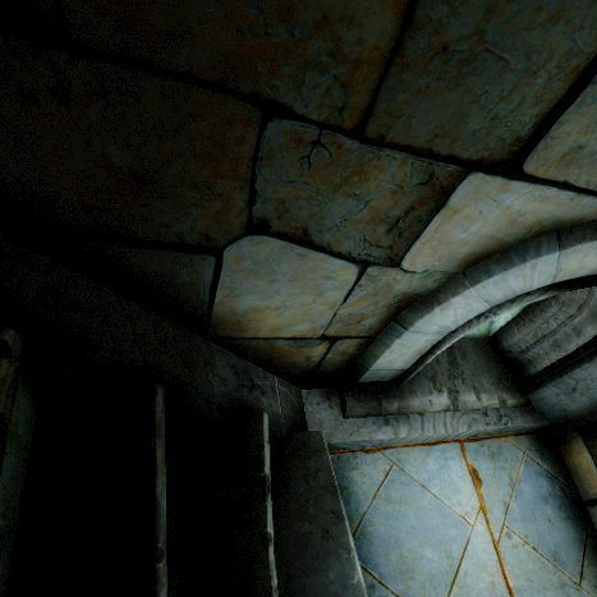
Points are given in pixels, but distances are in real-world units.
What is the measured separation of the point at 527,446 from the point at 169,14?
102 inches

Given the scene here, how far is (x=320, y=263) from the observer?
1.28 metres

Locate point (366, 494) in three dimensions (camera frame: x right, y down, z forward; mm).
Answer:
(326, 940, 1863)

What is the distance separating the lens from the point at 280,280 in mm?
1323

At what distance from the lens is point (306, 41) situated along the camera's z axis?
2.53 feet

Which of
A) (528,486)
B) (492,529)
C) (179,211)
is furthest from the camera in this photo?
(528,486)

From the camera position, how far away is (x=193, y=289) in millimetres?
1300

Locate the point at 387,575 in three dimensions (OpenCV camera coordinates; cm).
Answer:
(39, 122, 167)

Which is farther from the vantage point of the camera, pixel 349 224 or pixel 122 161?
pixel 349 224

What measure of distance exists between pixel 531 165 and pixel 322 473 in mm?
1306

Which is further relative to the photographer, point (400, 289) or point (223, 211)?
point (400, 289)

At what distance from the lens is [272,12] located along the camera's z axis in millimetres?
730

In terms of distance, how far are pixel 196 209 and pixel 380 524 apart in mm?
1602

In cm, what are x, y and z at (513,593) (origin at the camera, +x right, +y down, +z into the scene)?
(102, 140, 176)

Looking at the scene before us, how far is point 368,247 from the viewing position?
1249 millimetres

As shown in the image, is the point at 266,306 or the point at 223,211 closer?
the point at 223,211

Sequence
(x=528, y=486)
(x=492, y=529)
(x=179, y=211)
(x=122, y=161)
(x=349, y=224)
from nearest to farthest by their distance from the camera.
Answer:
1. (x=122, y=161)
2. (x=179, y=211)
3. (x=349, y=224)
4. (x=492, y=529)
5. (x=528, y=486)

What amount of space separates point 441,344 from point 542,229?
0.64 m

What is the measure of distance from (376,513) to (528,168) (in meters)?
1.57

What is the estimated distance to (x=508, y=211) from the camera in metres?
1.20

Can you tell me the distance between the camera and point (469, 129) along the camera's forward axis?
3.15 ft

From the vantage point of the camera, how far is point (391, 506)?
1.86m

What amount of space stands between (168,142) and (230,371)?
0.83 meters
